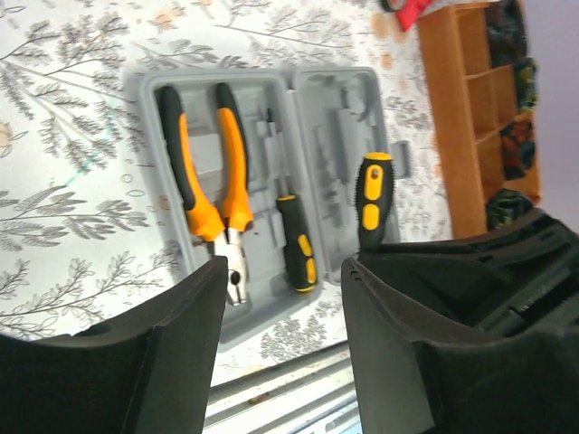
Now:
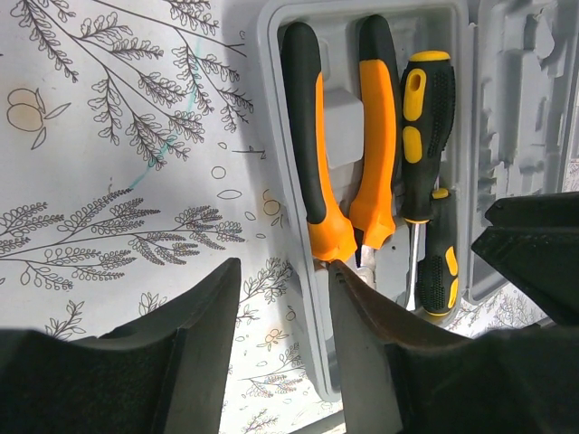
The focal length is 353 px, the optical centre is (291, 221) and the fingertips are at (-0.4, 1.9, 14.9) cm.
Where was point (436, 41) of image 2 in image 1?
[269, 100]
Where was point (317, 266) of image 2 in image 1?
[197, 242]
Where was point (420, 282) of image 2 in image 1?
[286, 264]
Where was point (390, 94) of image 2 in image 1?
[235, 128]
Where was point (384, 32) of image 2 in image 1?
[227, 92]
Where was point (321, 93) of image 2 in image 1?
[185, 126]
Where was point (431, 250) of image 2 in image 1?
[290, 238]
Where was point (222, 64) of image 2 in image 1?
[127, 112]
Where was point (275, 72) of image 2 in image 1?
[155, 114]
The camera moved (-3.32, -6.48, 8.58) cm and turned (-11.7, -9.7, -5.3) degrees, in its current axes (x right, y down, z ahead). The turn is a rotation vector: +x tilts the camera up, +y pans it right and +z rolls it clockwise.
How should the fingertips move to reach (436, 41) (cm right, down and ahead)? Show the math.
In image 1: (269, 100)
Lens distortion: small
With the camera's turn undone = (269, 100) rotated by (11.7, 9.7, 5.3) degrees = (346, 12)
Parallax in x = 346 − 436 = -90 px
Pixels from centre = 346 − 291 = 55 px
Depth = (focal length × move right − pixels from centre × move ahead) / parallax = (353 × (-3.32) − 55 × 8.58) / (-90) = (-1171.96 − 471.9) / (-90) = -1643.86 / (-90) = 18.3 cm
Right of the camera ≈ 7.6 cm
Down from the camera ≈ -9.5 cm
From the fingertips = (right, down, depth) − fingertips = (7.6, -9.5, 18.3) − (-0.4, 1.9, 14.9) = (8.0, -11.4, 3.4) cm
If I closed now, would that point be between the fingertips? no
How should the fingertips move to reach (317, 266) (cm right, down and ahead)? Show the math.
In image 1: (197, 242)
Lens distortion: small
With the camera's turn undone = (197, 242) rotated by (11.7, 9.7, 5.3) degrees = (260, 164)
Parallax in y = 164 − 266 = -102 px
Pixels from centre = 164 − 221 = -57 px
Depth = (focal length × move down − pixels from centre × move ahead) / parallax = (353 × (-6.48) − (-57) × 8.58) / (-102) = (-2287.44 − (-489.06)) / (-102) = -1798.38 / (-102) = 17.6 cm
Right of the camera = (x − centre x) × depth / focal length = (317 − 291) × 17.6 / 353 = 1.3 cm
Down from the camera = (y − centre y) × depth / focal length = (266 − 221) × 17.6 / 353 = 2.2 cm
From the fingertips = (right, down, depth) − fingertips = (1.3, 2.2, 17.6) − (-0.4, 1.9, 14.9) = (1.7, 0.3, 2.7) cm
If I closed now, would that point be between the fingertips? no
